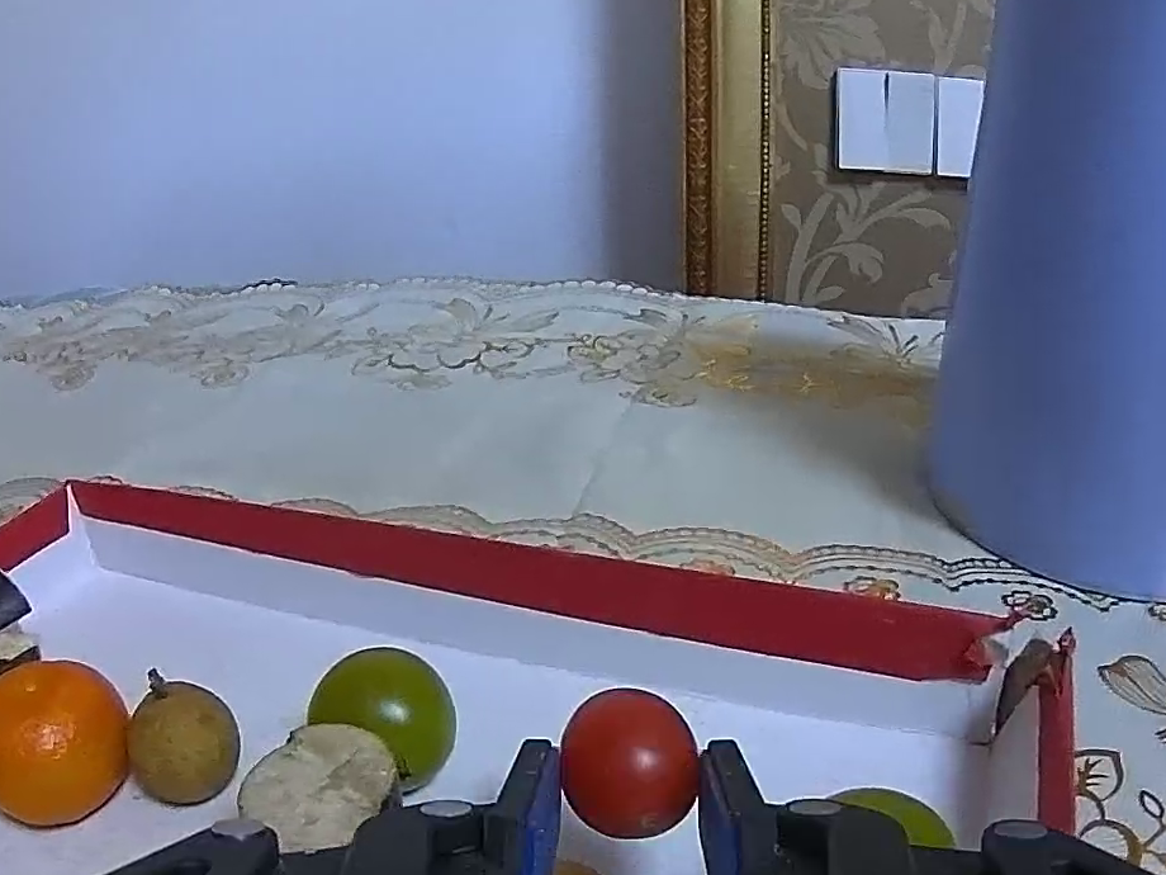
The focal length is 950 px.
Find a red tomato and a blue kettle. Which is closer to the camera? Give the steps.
Red tomato: pixel (626, 747), depth ≈ 13.1 cm
Blue kettle: pixel (1133, 410), depth ≈ 25.9 cm
Compare the depths: 13.1 < 25.9
Answer: red tomato
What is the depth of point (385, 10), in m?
0.787
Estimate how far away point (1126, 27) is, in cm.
21.7
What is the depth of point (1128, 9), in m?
0.214
